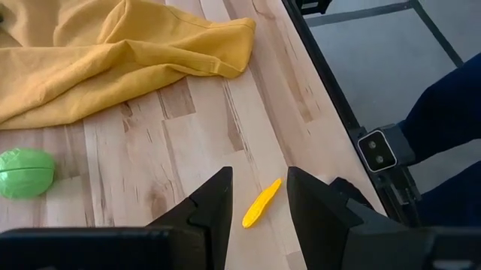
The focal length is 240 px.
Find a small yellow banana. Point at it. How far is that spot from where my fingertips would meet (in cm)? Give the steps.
Where the fingertips would meet: at (264, 179), depth ≈ 11.0 cm
Small yellow banana: at (254, 212), depth ≈ 26.1 cm
Ahead = object depth - fingertip depth = 26.1 - 11.0 = 15.1 cm
Right of the fingertips ≈ 0.3 cm
Down from the fingertips ≈ 6.2 cm
Straight-line distance = √(ahead² + right² + down²) = √(15.1² + 0.3² + 6.2²) = 16.3 cm
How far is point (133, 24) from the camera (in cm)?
33.4
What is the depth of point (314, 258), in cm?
7.8
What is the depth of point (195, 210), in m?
0.07
